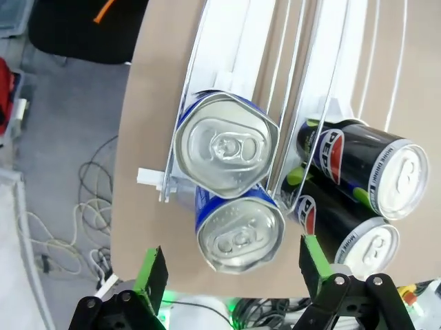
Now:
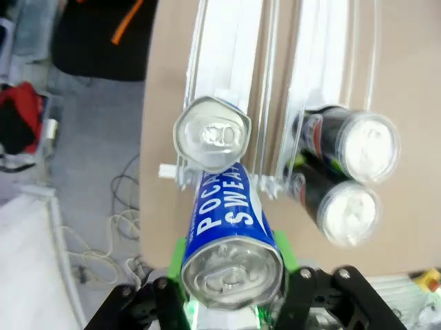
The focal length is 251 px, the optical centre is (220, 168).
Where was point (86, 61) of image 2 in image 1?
[64, 39]
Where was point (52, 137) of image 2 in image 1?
[21, 117]
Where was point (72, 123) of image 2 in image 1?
[44, 104]
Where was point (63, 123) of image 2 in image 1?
[34, 103]
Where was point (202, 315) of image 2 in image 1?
[174, 324]
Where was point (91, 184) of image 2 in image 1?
[59, 170]
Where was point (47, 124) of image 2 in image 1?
[17, 104]
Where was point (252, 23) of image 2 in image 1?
[265, 13]
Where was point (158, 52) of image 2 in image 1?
[149, 32]
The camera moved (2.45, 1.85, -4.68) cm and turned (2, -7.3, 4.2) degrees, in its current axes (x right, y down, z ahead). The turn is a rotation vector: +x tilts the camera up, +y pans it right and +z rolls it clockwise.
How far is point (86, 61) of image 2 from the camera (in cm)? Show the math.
In image 1: (64, 39)
Lens distortion: too large to triangulate
Depth by eye: about 73.4 cm
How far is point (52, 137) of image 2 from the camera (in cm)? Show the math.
In image 1: (21, 117)
Lens distortion: too large to triangulate
Depth by eye: about 111.8 cm
